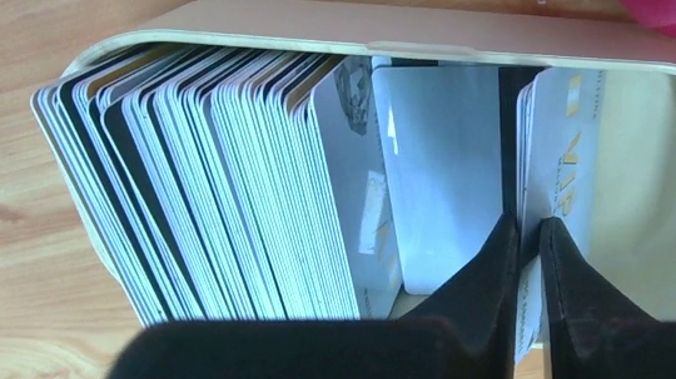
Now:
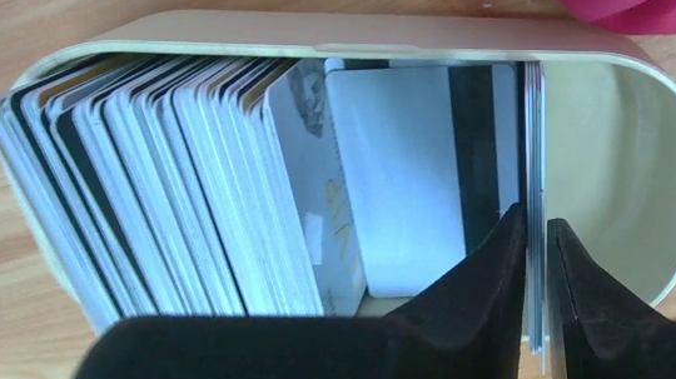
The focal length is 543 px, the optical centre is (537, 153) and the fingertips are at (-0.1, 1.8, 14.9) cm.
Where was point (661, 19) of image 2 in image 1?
out of view
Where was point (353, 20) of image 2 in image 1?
[403, 14]
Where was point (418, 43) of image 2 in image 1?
[472, 44]
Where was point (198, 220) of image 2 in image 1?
[240, 215]
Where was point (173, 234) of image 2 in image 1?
[215, 228]
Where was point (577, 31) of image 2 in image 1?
[637, 36]
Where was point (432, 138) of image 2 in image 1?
[478, 140]
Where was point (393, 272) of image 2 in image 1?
[429, 270]
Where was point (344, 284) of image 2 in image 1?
[380, 282]
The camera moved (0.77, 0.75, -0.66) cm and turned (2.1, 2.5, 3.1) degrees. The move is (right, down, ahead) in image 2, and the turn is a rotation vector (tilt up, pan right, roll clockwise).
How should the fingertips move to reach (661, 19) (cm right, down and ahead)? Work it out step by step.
Same point in image 1: out of view, so can't triangulate
Depth by eye ≈ 13.9 cm
Right of the camera = (x - centre x) * depth / focal length = (661 - 537) * 13.9 / 543 = 3.2 cm
Down from the camera = (y - centre y) * depth / focal length = (19 - 153) * 13.9 / 543 = -3.4 cm
Offset = (right, down, depth) - fingertips = (3.2, -3.4, 13.9) - (-0.1, 1.8, 14.9) = (3.3, -5.2, -1.0) cm
Between the fingers? no
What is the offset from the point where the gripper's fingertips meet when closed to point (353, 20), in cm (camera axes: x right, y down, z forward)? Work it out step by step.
Same point in image 1: (403, 14)
Lens distortion: small
Corrected for the turn = (403, 14) rotated by (-2.1, -2.5, -3.1) degrees = (372, 42)
Parallax in y = 42 - 20 = 22 px
Pixels from centre = 42 - 153 = -111 px
Depth = (focal length * move down - pixels from centre * move ahead) / parallax = (543 * 0.75 - (-111) * (-0.66)) / 22 = (407.25 - 73.26) / 22 = 333.99 / 22 = 15.2 cm
Right of the camera = (x - centre x) * depth / focal length = (353 - 537) * 15.2 / 543 = -5.2 cm
Down from the camera = (y - centre y) * depth / focal length = (20 - 153) * 15.2 / 543 = -3.7 cm
Offset = (right, down, depth) - fingertips = (-5.2, -3.7, 15.2) - (-0.1, 1.8, 14.9) = (-5.1, -5.5, 0.3) cm
Between the fingers? no
